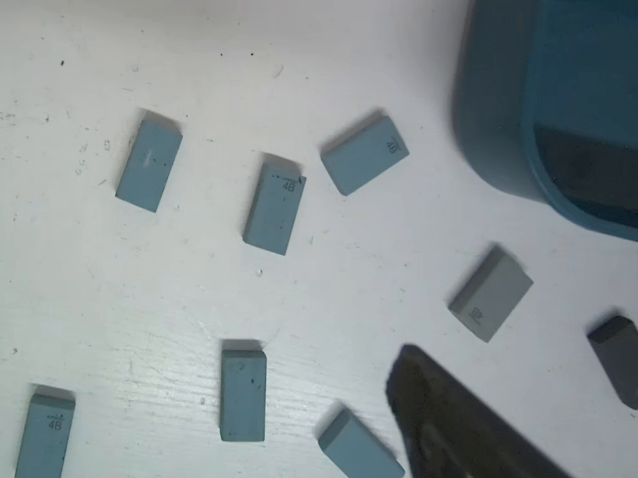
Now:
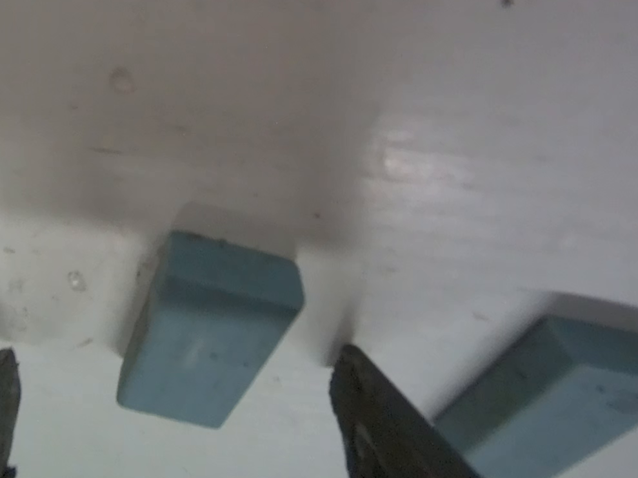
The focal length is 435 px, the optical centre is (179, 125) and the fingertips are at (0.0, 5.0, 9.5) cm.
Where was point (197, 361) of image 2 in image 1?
[149, 162]
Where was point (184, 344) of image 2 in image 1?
[144, 155]
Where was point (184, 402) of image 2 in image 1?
[142, 192]
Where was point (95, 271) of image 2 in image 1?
[114, 140]
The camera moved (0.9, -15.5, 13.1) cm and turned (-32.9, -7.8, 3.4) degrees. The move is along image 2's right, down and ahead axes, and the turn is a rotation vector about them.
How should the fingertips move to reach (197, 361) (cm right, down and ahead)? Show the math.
In image 1: (149, 162)
Lens distortion: small
Corrected for the turn = (149, 162) rotated by (32.9, 7.8, -3.4) degrees = (204, -107)
Shift in y = -107 − 361 = -468 px
Pixels from centre = -107 − 125 = -232 px
Depth = (focal length × move down − pixels from centre × move ahead) / shift = (435 × (-15.5) − (-232) × 13.1) / (-468) = (-6742.5 − (-3039.2)) / (-468) = -3703.3 / (-468) = 7.9 cm
Right of the camera ≈ 0.3 cm
Down from the camera ≈ 4.0 cm
Offset = (right, down, depth) − fingertips = (0.3, 4.0, 7.9) − (0.0, 5.0, 9.5) = (0.3, -1.0, -1.6) cm
Between the fingers? maybe
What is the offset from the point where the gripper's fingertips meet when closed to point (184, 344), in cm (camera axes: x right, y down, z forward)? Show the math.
In image 1: (144, 155)
Lens distortion: small
Corrected for the turn = (144, 155) rotated by (32.9, 7.8, -3.4) degrees = (198, -115)
Shift in y = -115 − 344 = -459 px
Pixels from centre = -115 − 125 = -240 px
Depth = (focal length × move down − pixels from centre × move ahead) / shift = (435 × (-15.5) − (-240) × 13.1) / (-459) = (-6742.5 − (-3144)) / (-459) = -3598.5 / (-459) = 7.8 cm
Right of the camera ≈ 0.1 cm
Down from the camera ≈ 3.7 cm
Offset = (right, down, depth) − fingertips = (0.1, 3.7, 7.8) − (0.0, 5.0, 9.5) = (0.1, -1.3, -1.7) cm
Between the fingers? no
